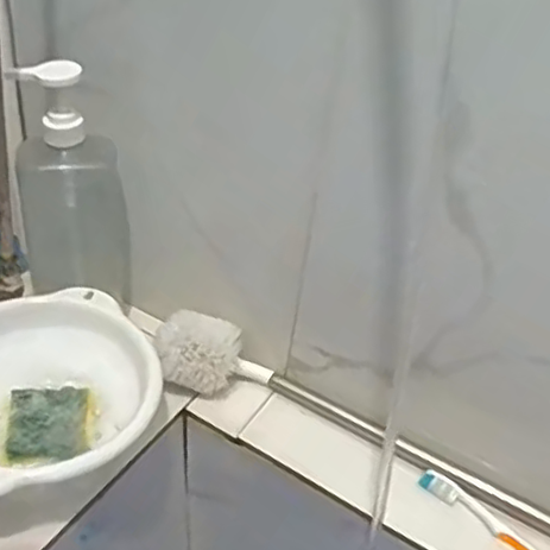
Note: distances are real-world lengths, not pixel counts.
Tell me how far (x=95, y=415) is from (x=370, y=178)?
0.961 feet

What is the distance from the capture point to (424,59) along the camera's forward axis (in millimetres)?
504

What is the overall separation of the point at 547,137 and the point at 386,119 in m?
0.101

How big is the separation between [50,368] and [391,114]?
0.354 metres

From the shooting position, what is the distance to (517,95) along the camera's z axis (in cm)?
49.3

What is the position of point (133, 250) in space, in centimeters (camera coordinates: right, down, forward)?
(-14.1, -2.5, 71.6)

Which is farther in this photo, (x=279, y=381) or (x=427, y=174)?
(x=279, y=381)

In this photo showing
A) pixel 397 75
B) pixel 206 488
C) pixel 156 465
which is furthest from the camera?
pixel 206 488

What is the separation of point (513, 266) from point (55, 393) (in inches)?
14.64

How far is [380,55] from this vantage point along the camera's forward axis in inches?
20.09

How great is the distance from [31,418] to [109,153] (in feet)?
0.781

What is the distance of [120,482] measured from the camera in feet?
2.063

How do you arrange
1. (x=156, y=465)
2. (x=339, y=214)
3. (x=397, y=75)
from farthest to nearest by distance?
(x=156, y=465) → (x=339, y=214) → (x=397, y=75)

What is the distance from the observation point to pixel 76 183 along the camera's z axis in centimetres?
63.7

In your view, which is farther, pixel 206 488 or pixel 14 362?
pixel 206 488

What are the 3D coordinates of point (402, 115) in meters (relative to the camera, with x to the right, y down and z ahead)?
(0.084, -0.108, 0.523)

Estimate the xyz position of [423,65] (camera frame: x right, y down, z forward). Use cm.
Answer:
(9.4, -13.7, 50.6)

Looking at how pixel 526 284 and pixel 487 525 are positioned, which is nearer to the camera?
pixel 526 284

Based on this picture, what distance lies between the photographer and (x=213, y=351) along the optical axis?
26.48 inches

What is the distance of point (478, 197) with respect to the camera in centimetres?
52.8

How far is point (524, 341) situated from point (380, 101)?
7.79 inches

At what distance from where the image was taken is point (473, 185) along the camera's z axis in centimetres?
52.6

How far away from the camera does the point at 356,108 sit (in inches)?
21.03
